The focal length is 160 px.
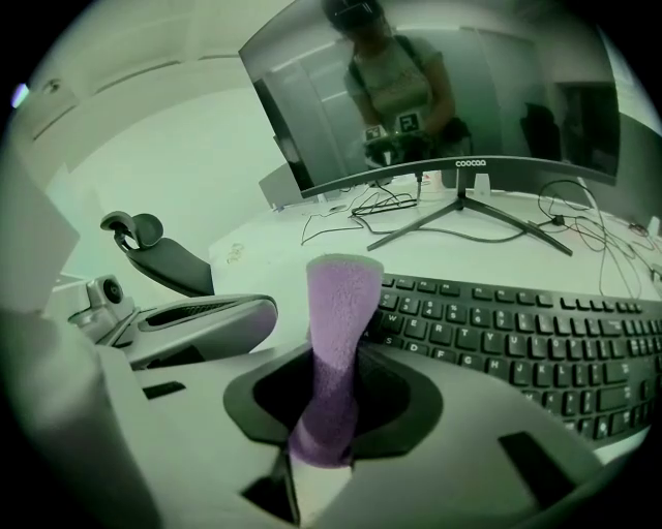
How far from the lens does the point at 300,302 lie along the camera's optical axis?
221 millimetres

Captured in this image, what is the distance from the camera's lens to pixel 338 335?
89mm

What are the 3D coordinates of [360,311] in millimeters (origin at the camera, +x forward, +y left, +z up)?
(96, -16, -30)

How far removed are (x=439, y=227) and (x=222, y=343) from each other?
312 mm

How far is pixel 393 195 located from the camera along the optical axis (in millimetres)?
444

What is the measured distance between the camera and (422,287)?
5.02 inches

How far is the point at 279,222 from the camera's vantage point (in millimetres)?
687

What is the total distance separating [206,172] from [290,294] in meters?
2.10

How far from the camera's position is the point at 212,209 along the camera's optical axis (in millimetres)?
1474

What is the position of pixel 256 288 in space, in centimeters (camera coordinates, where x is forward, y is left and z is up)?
(29.4, 15.9, -4.8)

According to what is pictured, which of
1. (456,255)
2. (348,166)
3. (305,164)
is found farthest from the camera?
(305,164)

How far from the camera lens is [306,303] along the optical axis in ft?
0.70

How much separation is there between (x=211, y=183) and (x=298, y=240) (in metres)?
1.86

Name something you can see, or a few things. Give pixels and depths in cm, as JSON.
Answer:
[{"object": "purple cloth", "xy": [338, 309], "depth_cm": 9.5}]

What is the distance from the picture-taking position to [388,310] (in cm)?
12.9

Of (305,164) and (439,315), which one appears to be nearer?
(439,315)

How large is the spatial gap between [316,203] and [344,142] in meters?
0.58

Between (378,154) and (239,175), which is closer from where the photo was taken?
(378,154)
